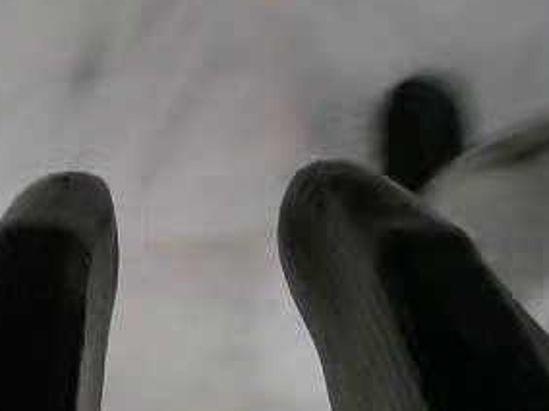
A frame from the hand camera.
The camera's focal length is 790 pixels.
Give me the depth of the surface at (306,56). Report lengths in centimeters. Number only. 64.7
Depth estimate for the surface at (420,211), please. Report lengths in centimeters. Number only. 8.5
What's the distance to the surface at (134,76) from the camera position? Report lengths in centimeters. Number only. 67.2
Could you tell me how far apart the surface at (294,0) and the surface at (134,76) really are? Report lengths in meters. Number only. 0.150
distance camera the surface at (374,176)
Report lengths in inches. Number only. 3.8
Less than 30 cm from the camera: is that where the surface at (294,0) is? no
